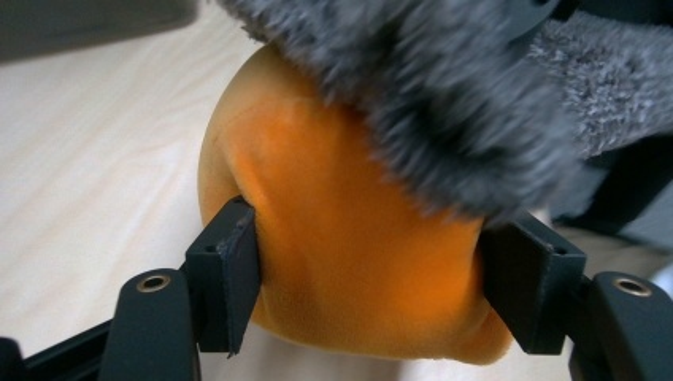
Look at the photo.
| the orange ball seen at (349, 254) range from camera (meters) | 0.081 |
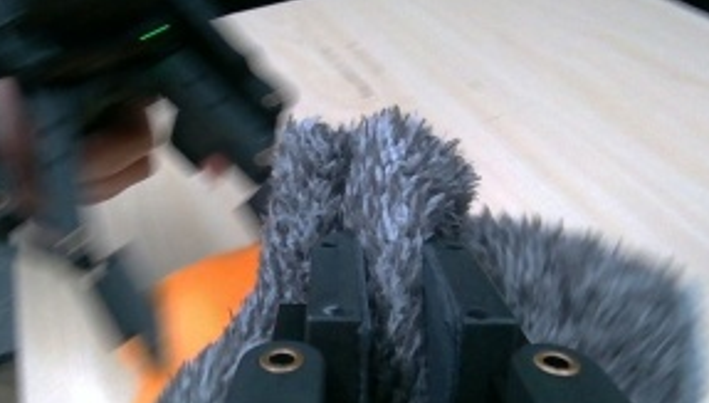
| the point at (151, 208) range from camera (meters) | 0.334 |
